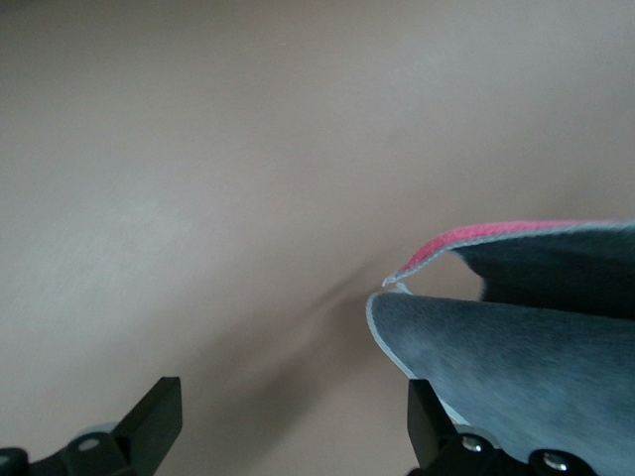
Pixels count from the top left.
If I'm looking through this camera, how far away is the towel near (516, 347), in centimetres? 28.1
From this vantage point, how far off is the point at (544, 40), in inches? 21.9
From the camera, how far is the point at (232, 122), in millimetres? 379
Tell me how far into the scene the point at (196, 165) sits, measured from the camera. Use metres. 0.363
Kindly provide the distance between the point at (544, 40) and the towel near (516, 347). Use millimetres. 499
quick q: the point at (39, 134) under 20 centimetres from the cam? No
